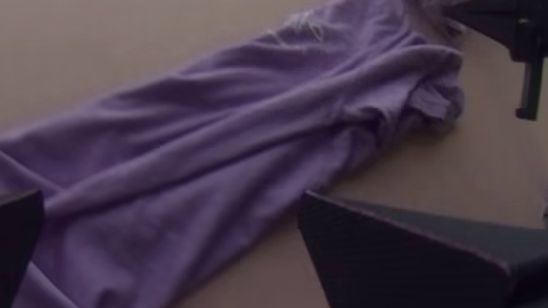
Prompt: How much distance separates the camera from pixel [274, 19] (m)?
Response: 0.449 metres.

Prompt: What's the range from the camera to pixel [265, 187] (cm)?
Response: 34.9 centimetres.

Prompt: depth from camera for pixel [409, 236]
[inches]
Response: 2.9 inches.

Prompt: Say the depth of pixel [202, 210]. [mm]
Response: 317 millimetres.

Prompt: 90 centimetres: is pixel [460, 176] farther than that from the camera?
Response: No.

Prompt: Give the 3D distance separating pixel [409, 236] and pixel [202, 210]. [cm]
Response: 25.7 centimetres.

